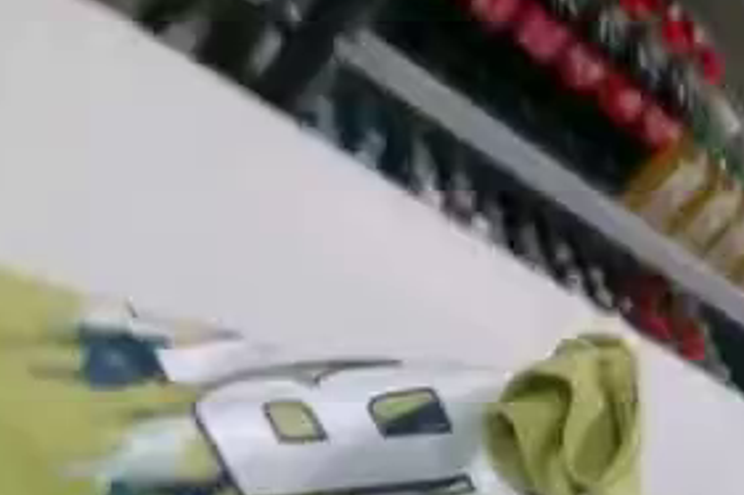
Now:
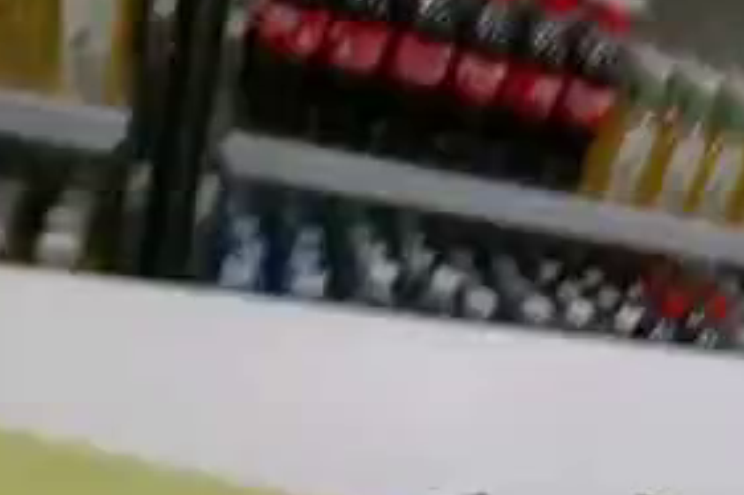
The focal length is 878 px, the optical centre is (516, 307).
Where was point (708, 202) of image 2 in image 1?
[720, 252]
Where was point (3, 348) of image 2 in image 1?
[232, 151]
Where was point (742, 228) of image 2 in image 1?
[738, 287]
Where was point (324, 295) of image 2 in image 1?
hidden
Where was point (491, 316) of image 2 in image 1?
hidden
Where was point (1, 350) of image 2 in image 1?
[230, 152]
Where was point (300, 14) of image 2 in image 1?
out of view
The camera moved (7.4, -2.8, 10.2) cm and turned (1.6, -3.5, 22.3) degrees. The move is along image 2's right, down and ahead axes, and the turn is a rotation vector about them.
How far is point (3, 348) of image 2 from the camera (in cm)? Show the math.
Match in image 1: (232, 151)
Lens distortion: small
Corrected for the turn = (232, 151) rotated by (-1.6, 3.5, -22.3) degrees = (257, 285)
Shift in x = 257 - 3 = 254 px
Pixels from centre = 257 - 516 = -259 px
Depth = (focal length * move right - pixels from centre * move ahead) / shift = (878 * 7.4 - (-259) * 10.2) / 254 = (6497.2 - (-2641.8)) / 254 = 9139 / 254 = 36.0 cm
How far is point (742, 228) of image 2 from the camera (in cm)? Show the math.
Match in image 1: (738, 287)
Lens distortion: small
Corrected for the turn = (738, 287) rotated by (-1.6, 3.5, -22.3) degrees = (774, 216)
Shift in x = 774 - 742 = 32 px
Pixels from centre = 774 - 516 = 258 px
Depth = (focal length * move right - pixels from centre * move ahead) / shift = (878 * 7.4 - 258 * 10.2) / 32 = (6497.2 - 2631.6) / 32 = 3865.6 / 32 = 120.8 cm
